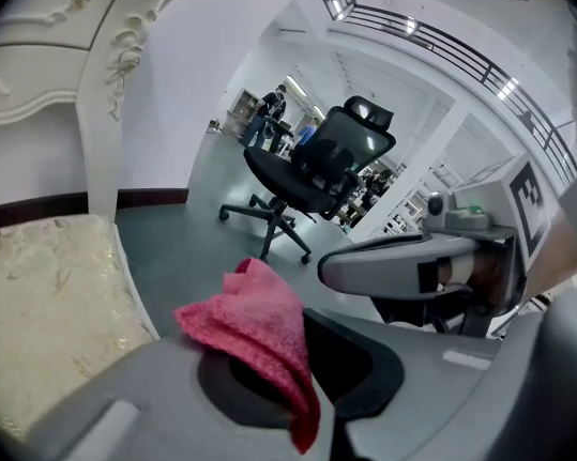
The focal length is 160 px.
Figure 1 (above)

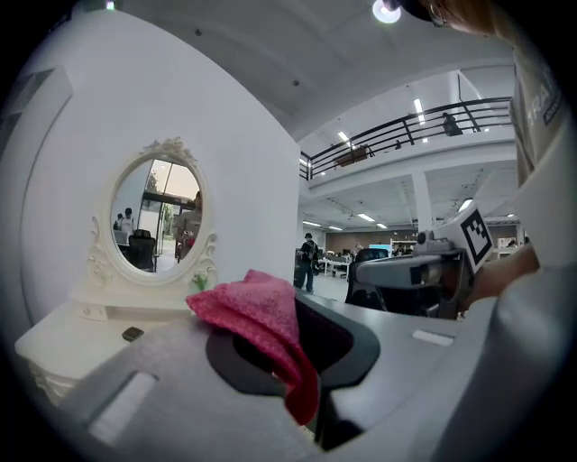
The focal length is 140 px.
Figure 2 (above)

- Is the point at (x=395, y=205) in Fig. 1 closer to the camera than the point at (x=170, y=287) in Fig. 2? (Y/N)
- N.
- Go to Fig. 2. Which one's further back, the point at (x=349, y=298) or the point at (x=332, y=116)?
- The point at (x=332, y=116).
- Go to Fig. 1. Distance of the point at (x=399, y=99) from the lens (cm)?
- 233.9cm.
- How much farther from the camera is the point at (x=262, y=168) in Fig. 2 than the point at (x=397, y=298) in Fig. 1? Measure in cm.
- 85.0cm.
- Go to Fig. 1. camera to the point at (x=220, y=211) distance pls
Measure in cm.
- 95.5cm.
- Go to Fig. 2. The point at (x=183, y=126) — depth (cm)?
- 56.6cm.
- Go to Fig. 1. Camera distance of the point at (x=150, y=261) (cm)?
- 53.3cm.
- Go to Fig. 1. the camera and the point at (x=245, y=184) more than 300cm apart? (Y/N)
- N.
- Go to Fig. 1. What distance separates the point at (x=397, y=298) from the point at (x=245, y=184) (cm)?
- 169.7cm.
